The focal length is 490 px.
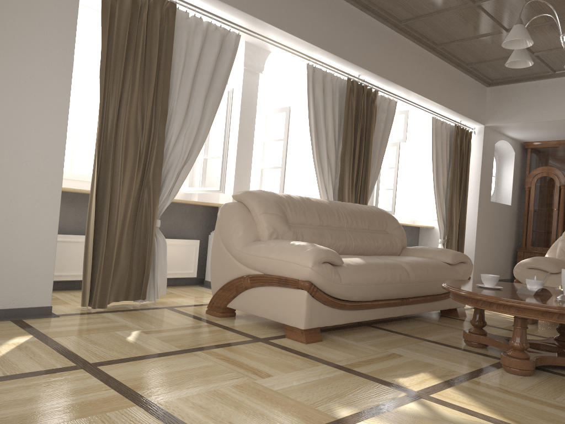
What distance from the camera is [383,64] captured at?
17.1ft

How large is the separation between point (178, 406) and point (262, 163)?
3.43 meters

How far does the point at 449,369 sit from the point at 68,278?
9.28ft

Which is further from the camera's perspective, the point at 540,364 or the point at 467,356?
the point at 467,356

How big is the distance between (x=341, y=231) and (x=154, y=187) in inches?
57.4

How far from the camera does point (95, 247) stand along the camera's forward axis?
324 cm

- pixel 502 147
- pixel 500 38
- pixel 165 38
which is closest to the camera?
pixel 165 38

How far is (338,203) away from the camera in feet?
13.4

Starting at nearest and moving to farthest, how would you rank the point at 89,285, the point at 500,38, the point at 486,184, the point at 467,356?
1. the point at 467,356
2. the point at 89,285
3. the point at 500,38
4. the point at 486,184

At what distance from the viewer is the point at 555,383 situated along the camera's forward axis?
7.91 ft

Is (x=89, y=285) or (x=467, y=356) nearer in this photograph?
(x=467, y=356)

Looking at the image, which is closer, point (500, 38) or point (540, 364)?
point (540, 364)

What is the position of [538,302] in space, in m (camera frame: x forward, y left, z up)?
(2.40, -1.26, -0.44)

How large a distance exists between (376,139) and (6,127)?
382 centimetres

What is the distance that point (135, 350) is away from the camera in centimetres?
236

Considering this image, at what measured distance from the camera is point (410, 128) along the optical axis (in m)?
7.53

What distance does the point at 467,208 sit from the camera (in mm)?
7142

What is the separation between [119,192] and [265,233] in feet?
3.33

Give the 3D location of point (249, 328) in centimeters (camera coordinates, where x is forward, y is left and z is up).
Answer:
(306, 21, -73)

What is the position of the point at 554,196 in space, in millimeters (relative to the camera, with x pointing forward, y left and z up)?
(7636, -4249, 245)

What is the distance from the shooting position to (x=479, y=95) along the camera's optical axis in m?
6.89

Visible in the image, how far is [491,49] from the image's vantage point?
5.77 metres

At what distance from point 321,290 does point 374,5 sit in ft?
10.7
